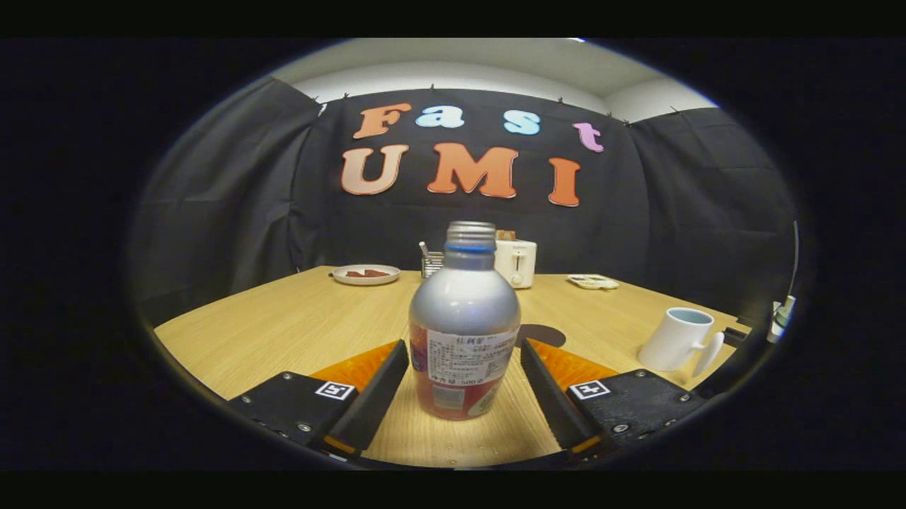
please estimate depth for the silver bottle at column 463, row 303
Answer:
The camera sees the silver bottle at column 463, row 303 at a depth of 11.9 centimetres.
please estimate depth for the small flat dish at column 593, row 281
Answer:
The camera sees the small flat dish at column 593, row 281 at a depth of 71.7 centimetres.
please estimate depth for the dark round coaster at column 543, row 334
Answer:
The camera sees the dark round coaster at column 543, row 334 at a depth of 34.8 centimetres.
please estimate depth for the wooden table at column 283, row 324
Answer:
The camera sees the wooden table at column 283, row 324 at a depth of 29.0 centimetres.
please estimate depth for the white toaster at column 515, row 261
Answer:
The camera sees the white toaster at column 515, row 261 at a depth of 65.6 centimetres.
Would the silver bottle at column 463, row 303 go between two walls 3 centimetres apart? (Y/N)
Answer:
N
